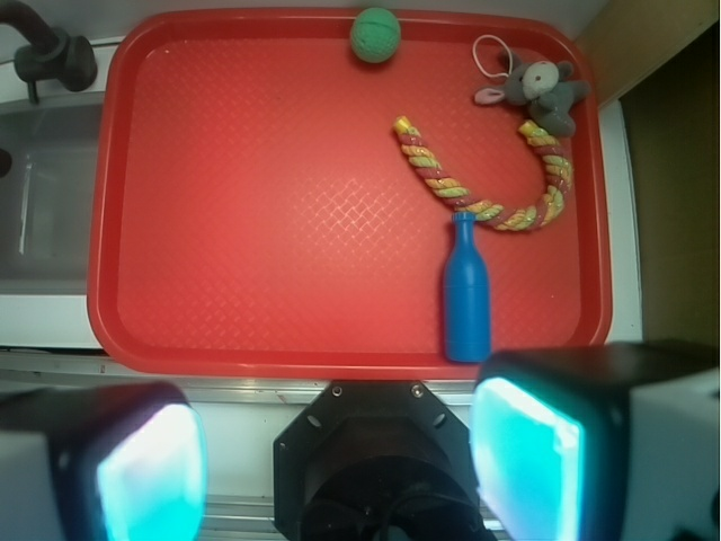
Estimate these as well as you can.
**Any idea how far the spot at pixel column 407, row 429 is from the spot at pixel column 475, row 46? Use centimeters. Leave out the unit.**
31.6

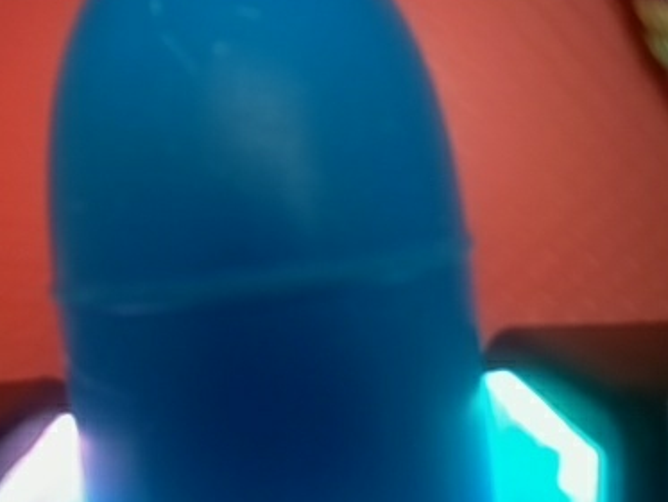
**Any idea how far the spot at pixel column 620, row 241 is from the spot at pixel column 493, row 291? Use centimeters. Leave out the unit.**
3.8

